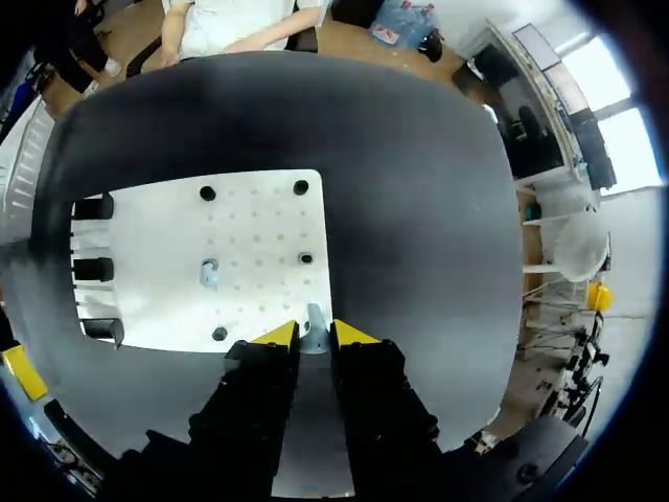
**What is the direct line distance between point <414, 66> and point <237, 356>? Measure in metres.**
1.995 m

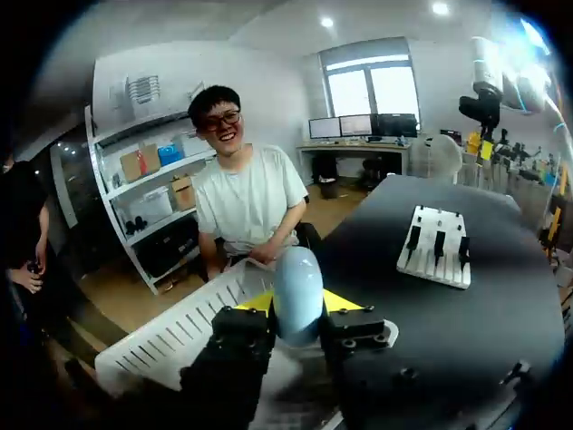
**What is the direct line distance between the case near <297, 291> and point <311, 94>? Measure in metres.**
3.649 m

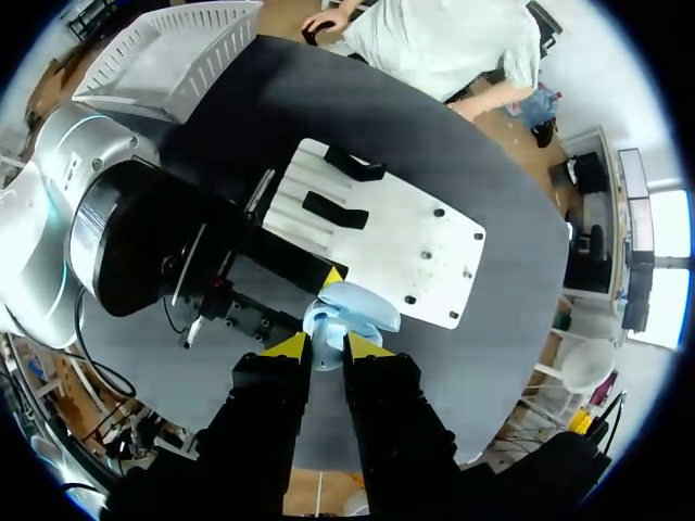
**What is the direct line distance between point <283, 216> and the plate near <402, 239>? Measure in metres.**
0.145 m

